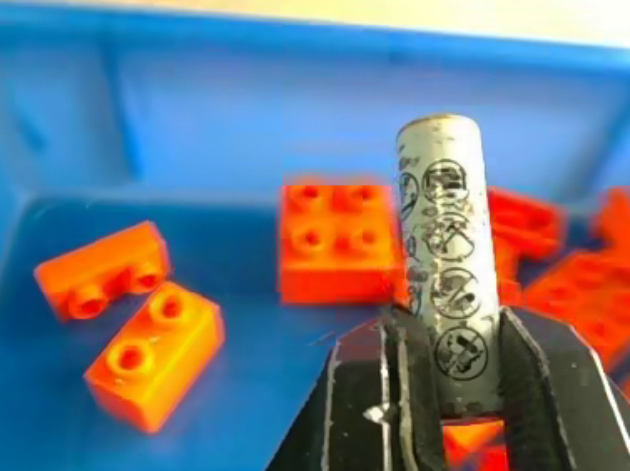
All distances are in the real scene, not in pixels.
Measured point to point, the point at (137, 181) and the point at (107, 77) are 1.2 inches apart.
Measured point to point, the point at (396, 450) and the point at (19, 64) are 5.7 inches apart.
Measured point to point, the point at (154, 164) and the point at (356, 211) are 2.2 inches apart.
